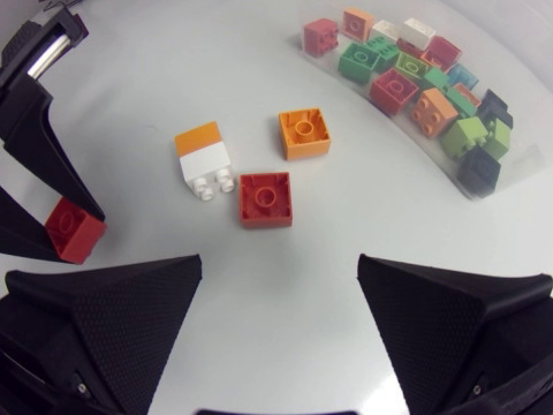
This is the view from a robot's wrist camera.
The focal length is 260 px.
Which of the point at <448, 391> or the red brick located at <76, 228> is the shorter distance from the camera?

the point at <448, 391>

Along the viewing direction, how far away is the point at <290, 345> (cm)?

15.1 cm

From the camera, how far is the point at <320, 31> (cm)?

18.9 cm

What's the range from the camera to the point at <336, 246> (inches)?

6.8 in

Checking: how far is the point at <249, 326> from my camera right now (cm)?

15.6 cm

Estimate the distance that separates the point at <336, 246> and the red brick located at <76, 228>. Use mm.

162 mm

